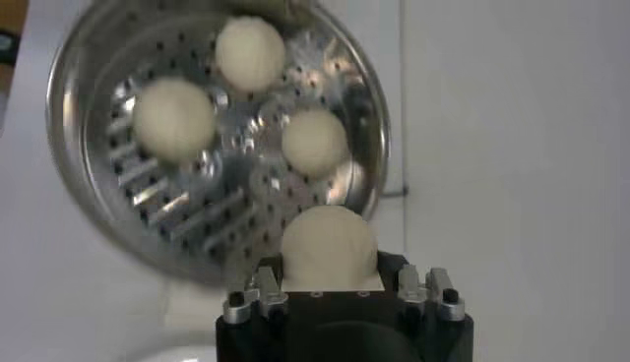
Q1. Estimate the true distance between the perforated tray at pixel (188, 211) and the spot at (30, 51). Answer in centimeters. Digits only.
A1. 33.7

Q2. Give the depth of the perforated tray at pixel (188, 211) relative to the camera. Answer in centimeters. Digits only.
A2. 33.0

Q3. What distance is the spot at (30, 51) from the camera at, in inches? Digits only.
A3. 16.9

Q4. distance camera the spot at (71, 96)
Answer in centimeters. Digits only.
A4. 25.5

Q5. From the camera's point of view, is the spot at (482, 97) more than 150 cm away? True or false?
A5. False.

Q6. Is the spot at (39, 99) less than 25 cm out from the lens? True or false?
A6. False.

